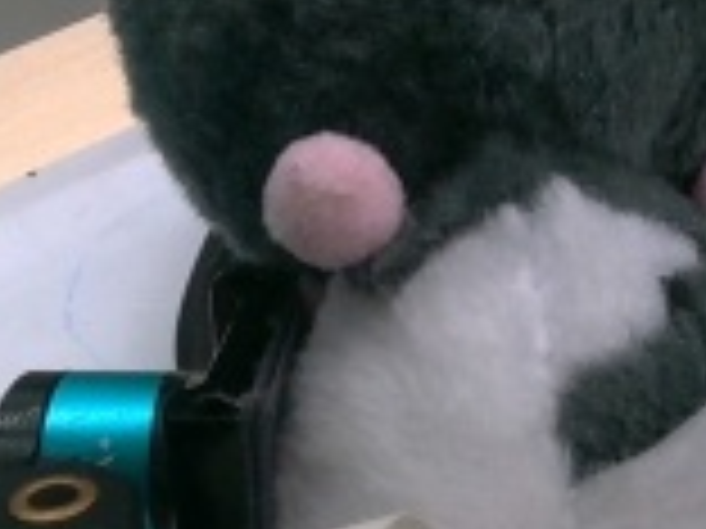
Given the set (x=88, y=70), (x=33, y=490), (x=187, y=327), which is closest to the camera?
(x=33, y=490)

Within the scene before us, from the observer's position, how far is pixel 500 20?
8.3 cm

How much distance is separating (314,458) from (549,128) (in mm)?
36

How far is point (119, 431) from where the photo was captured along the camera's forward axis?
0.279 ft

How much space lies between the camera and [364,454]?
85 millimetres

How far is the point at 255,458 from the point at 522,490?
0.075 feet

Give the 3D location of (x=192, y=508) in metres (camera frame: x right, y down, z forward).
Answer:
(-0.014, 0.021, 0.084)

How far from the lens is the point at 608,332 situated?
83 millimetres

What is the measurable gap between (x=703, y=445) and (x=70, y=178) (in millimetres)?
284

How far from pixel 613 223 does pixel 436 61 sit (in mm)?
21

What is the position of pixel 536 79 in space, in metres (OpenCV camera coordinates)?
(0.016, -0.016, 0.085)

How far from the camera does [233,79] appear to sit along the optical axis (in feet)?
0.29

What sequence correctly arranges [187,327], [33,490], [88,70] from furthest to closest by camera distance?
[88,70], [187,327], [33,490]

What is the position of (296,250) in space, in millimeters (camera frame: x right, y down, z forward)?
(-5, -1, 90)

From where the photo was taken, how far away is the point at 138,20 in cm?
9.2

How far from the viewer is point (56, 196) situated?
33.0 cm

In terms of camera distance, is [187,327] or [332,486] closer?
[332,486]

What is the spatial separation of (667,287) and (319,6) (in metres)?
0.04

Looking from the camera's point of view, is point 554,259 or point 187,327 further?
point 187,327

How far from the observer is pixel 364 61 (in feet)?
0.28

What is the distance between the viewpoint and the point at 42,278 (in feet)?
1.03

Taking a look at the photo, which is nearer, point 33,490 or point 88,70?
point 33,490

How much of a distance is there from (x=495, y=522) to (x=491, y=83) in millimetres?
37
